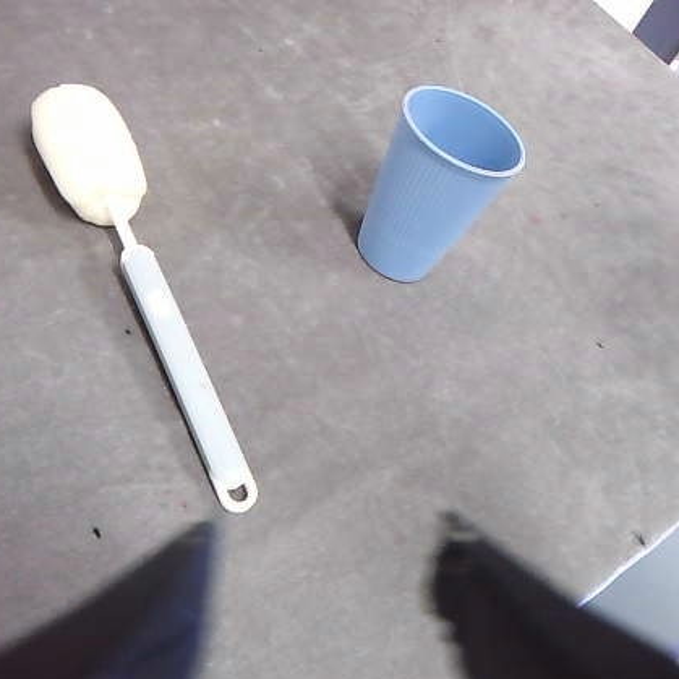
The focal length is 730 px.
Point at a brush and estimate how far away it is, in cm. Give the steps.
Position in the image: (174, 347)
Edges: (57, 88), (257, 488)
Apparent size = sqrt((257 - 57)^2 + (488 - 88)^2) = 447 px
True size: about 25.5 cm
Depth = focal length * true size / apparent size = 730 * 25.5 / 447 = 41.6 cm
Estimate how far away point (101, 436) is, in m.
0.365
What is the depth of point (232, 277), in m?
0.460
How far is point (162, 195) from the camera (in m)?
0.481
